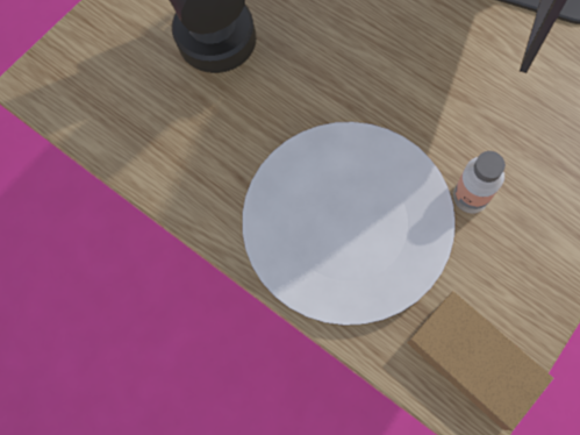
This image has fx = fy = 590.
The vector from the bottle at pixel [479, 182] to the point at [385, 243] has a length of thirteen centimetres.
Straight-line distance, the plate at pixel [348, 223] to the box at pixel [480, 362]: twenty-one centimetres.
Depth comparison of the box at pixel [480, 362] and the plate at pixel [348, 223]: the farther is the plate.
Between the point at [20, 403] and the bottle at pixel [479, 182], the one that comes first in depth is the bottle at pixel [479, 182].
